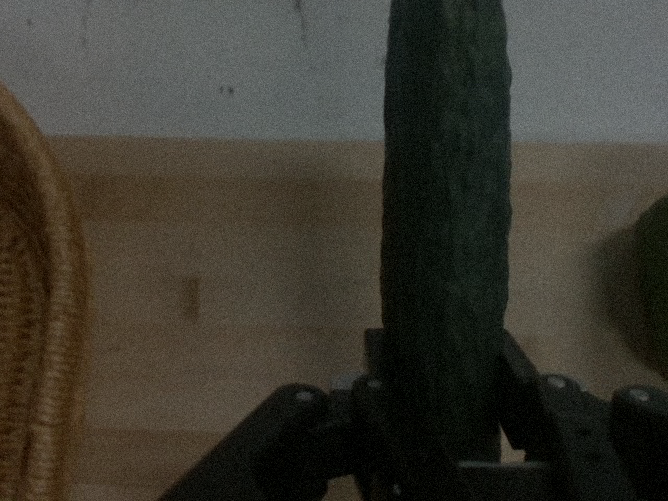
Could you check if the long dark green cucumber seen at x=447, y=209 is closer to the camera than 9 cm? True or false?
false
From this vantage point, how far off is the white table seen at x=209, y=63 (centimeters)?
approx. 33.2 cm
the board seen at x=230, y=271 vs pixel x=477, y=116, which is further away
the board seen at x=230, y=271
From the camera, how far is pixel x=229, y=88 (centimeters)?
approx. 32.8 cm
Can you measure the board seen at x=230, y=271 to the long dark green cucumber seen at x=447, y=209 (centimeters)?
approx. 17.0 cm
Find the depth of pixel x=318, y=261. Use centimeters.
approx. 29.7 cm
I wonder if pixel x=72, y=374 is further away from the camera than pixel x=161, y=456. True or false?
false
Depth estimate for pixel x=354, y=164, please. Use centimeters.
approx. 30.6 cm
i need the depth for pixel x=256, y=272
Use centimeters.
approx. 29.7 cm
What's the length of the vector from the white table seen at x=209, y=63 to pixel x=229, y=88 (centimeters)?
approx. 1.8 cm
